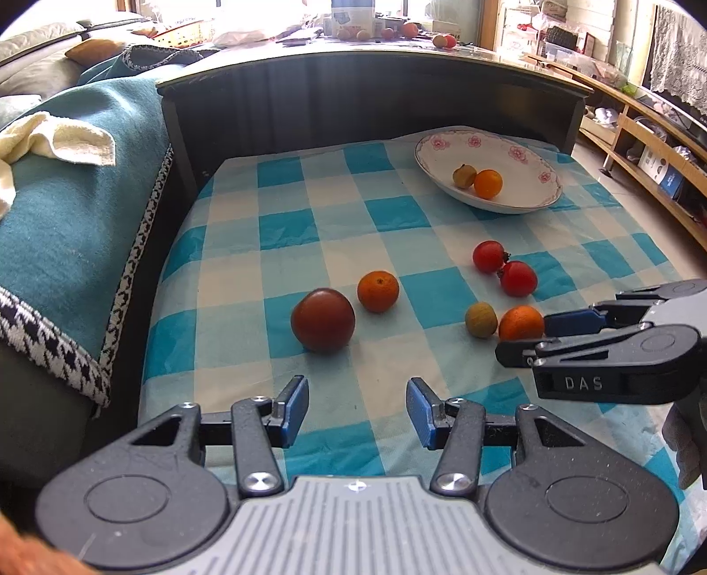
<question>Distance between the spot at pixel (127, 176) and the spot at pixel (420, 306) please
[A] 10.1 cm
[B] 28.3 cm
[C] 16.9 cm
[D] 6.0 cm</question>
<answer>[B]</answer>
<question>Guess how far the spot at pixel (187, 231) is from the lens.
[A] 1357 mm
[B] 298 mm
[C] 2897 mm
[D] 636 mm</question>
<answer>[B]</answer>
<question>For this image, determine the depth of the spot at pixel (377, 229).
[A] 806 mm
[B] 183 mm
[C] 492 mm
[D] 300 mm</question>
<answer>[D]</answer>
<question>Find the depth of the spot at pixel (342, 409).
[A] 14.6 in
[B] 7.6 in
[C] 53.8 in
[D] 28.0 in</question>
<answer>[B]</answer>
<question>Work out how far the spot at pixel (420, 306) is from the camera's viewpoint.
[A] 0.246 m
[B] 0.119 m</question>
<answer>[A]</answer>
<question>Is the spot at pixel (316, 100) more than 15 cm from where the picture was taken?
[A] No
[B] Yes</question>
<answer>[B]</answer>
